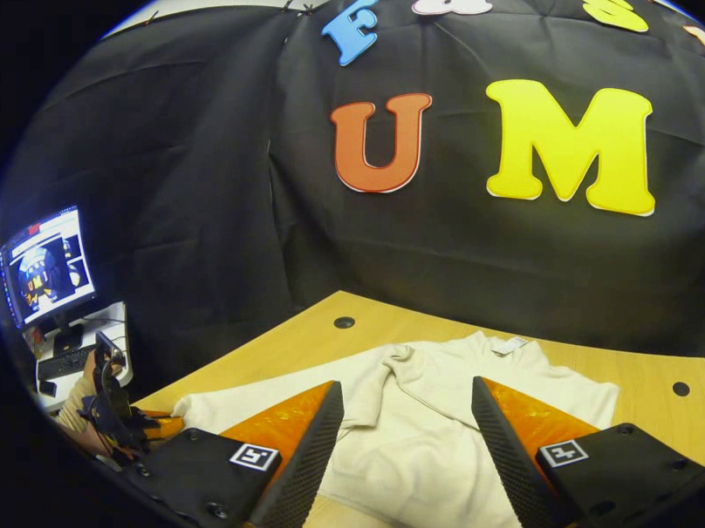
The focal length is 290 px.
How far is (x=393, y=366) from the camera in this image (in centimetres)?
50.3

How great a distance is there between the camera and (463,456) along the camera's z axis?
0.287 m

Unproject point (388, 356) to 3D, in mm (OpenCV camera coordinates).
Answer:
(67, 211, 529)

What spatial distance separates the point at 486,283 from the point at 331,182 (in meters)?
0.542

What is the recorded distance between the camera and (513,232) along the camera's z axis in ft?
1.700

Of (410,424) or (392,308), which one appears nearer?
(410,424)

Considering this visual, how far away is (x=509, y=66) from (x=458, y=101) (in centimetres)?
16.4

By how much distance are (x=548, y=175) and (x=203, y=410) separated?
852 mm

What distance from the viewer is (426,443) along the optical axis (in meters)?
0.328

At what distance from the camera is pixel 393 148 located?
2.131 feet

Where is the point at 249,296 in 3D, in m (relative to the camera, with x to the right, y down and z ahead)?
(-0.391, 0.136, 1.002)

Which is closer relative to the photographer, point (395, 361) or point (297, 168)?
point (395, 361)

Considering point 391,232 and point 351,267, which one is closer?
point 391,232

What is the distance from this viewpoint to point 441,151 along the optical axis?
0.573 meters

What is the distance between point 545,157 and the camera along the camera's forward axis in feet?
1.379

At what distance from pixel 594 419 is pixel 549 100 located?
701mm

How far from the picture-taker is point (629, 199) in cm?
32.2
